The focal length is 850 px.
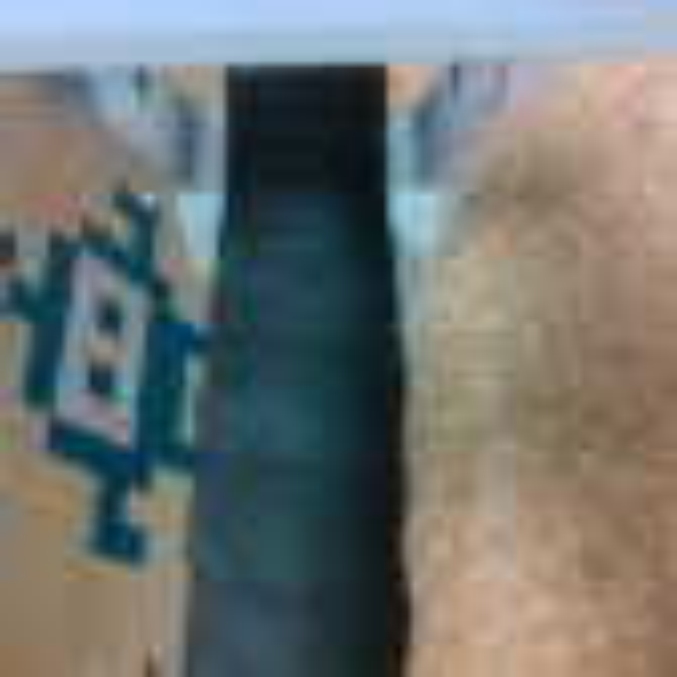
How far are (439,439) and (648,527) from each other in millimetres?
67

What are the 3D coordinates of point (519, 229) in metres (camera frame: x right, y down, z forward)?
(0.058, -0.037, 0.287)

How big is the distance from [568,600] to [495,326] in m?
0.09

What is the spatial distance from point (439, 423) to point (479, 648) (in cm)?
6.8

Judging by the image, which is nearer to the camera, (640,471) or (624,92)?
(640,471)

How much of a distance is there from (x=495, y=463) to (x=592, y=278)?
6.6 centimetres

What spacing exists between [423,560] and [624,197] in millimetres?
132

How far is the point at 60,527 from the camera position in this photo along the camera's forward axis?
16.1 centimetres

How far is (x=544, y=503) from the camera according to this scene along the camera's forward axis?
246 millimetres

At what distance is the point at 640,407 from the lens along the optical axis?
244mm

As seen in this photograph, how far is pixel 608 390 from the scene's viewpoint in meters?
0.25

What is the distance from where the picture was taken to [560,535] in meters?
0.24

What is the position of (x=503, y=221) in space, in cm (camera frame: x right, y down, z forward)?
(5.4, -4.1, 29.0)

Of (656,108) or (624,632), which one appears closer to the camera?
(624,632)

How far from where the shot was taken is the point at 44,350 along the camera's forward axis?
16.5 cm

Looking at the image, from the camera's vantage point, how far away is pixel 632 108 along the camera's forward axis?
28.7 cm

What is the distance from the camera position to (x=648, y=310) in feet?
0.83

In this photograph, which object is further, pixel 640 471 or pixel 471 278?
pixel 471 278

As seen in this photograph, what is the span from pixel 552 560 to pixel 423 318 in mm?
91

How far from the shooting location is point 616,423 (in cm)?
24.6

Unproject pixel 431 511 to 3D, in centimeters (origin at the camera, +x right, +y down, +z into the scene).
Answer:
(2.6, 5.3, 26.0)
